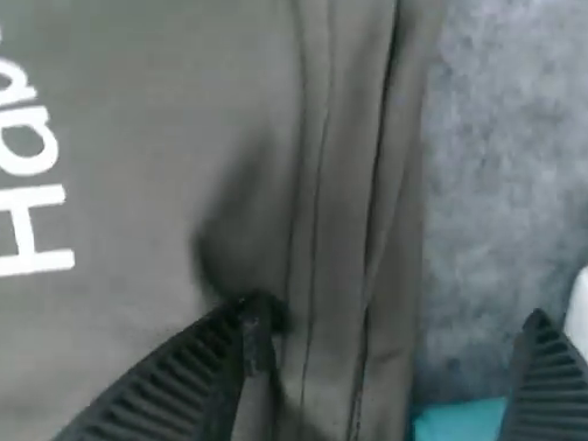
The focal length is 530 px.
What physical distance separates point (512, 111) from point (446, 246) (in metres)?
0.032

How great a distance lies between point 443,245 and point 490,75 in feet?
0.122

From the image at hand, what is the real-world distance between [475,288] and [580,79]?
4.9 centimetres

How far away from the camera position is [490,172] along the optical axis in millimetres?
113

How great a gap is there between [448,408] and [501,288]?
30mm

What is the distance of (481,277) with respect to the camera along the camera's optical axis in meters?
0.121

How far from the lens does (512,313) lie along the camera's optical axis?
0.407ft

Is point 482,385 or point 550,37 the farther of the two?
point 482,385

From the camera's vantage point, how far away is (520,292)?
0.401 ft

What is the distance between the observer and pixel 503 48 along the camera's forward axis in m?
0.106

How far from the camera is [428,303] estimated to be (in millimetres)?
123

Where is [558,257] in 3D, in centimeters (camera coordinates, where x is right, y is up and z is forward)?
(5.9, -0.8, 11.9)

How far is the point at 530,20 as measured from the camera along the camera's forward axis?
10.4cm

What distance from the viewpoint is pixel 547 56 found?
0.348ft

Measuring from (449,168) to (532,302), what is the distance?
0.127 feet

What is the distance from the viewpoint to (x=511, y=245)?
0.119 m

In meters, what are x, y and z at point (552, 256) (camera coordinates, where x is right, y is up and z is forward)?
(0.058, -0.008, 0.119)

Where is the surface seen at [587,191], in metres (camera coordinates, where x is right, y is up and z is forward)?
(0.063, 0.006, 0.114)
